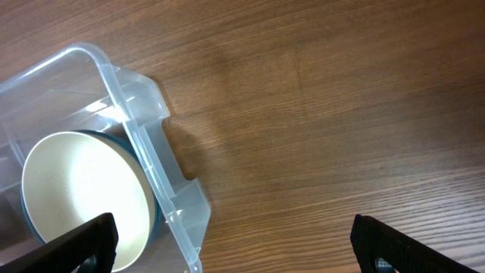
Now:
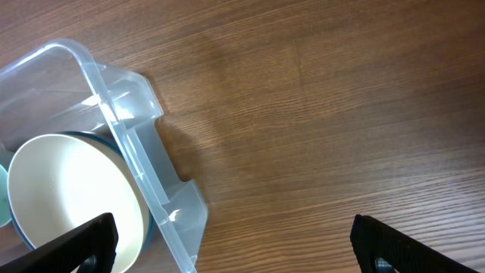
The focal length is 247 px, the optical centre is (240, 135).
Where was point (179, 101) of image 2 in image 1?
[185, 104]
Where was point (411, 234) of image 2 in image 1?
[408, 232]
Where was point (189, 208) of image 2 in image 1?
[194, 206]
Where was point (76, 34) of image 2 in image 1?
[90, 40]
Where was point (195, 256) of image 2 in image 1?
[198, 248]
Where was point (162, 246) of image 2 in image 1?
[166, 243]
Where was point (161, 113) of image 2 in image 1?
[168, 114]
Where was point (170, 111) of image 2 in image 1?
[177, 112]
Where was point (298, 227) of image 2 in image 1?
[297, 225]
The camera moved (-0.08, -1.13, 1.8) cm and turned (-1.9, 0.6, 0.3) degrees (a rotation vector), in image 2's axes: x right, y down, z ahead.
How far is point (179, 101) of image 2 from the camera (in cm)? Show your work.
Same point in image 1: (185, 104)
Lens distortion: small
With the camera's turn undone = (185, 104) rotated by (1.9, -0.6, -0.3) degrees = (182, 96)
Parallax in y = 96 - 101 = -5 px, too small to triangulate
Depth by eye ~ 34.5 cm
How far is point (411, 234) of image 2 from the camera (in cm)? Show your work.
Same point in image 1: (408, 232)
Lens distortion: small
With the camera's turn undone = (408, 232) rotated by (1.9, -0.6, -0.3) degrees = (403, 221)
Parallax in y = 221 - 234 = -13 px
Pixels from centre = 221 - 135 = 86 px
Depth = (focal length * move down - pixels from centre * move ahead) / parallax = (247 * (-1.13) - 86 * 1.8) / (-13) = (-279.11 - 154.8) / (-13) = -433.91 / (-13) = 33.4 cm
